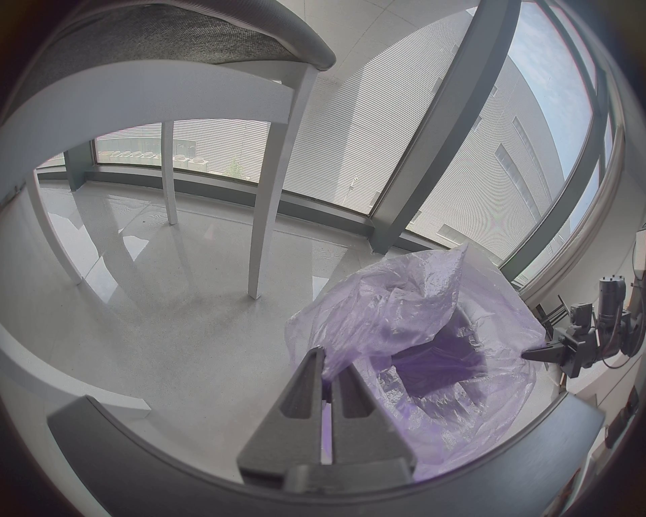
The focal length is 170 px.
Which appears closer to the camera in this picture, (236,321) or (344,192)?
(236,321)

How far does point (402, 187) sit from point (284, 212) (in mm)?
441

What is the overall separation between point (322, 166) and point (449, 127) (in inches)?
17.41

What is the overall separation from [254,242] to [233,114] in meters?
0.19

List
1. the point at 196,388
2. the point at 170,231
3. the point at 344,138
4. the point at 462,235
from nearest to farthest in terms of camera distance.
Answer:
the point at 196,388 → the point at 170,231 → the point at 344,138 → the point at 462,235

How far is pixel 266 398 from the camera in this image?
0.823 feet

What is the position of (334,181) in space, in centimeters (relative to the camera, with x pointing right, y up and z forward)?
(4.7, 30.1, 64.3)

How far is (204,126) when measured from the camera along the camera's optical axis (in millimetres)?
438

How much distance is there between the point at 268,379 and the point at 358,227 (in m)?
0.61

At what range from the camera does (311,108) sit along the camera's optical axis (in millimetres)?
450

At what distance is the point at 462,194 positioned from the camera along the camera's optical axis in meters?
0.67

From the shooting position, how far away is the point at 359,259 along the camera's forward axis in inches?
24.73

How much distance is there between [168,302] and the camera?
291mm

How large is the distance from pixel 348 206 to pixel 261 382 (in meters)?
0.68

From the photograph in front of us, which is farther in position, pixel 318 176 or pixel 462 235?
pixel 462 235

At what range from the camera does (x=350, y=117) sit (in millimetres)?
474

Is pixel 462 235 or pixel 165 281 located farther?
pixel 462 235

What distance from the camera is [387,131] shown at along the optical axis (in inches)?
19.78

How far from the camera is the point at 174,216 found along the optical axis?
0.42 meters

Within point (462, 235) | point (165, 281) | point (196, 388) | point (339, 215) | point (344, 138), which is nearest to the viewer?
point (196, 388)

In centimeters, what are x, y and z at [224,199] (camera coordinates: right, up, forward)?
(-36.3, 22.1, 57.6)

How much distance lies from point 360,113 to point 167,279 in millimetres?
733

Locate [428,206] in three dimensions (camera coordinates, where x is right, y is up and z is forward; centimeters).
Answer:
(49.8, 25.0, 72.5)
